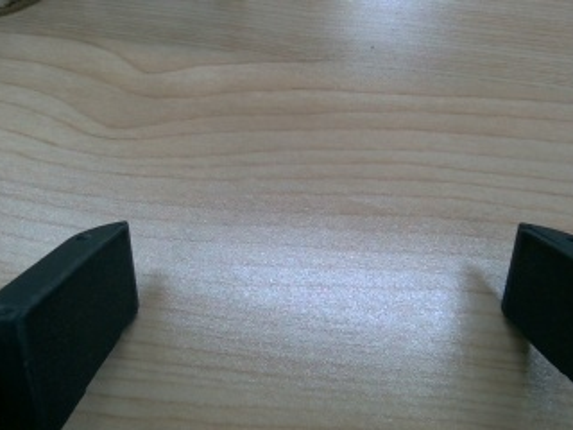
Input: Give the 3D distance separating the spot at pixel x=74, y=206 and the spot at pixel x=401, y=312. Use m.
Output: 0.095 m.
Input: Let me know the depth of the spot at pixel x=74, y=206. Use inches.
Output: 4.4 in.
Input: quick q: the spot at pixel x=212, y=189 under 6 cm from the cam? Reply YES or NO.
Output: NO.
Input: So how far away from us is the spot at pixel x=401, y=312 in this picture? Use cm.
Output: 9.8 cm.
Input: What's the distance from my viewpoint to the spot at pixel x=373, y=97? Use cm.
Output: 13.1 cm.
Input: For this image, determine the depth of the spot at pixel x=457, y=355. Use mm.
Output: 94 mm.
